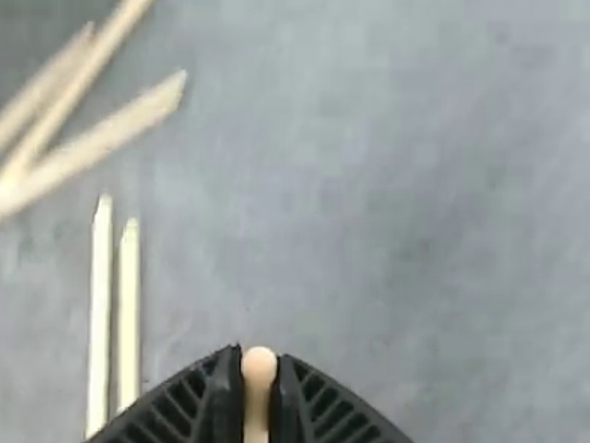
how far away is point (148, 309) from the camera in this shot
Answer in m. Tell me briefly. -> The distance from the camera to point (148, 309) is 0.267 m.
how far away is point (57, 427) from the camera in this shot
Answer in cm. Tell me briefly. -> Along the camera's viewing axis, point (57, 427) is 25.2 cm out.
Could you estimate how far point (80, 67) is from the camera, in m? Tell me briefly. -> The distance between the lens and point (80, 67) is 0.277 m.
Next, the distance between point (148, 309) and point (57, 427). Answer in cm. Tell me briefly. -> The distance of point (148, 309) from point (57, 427) is about 5.4 cm.
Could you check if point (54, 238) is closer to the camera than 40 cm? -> yep
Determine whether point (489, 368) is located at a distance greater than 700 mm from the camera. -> nope
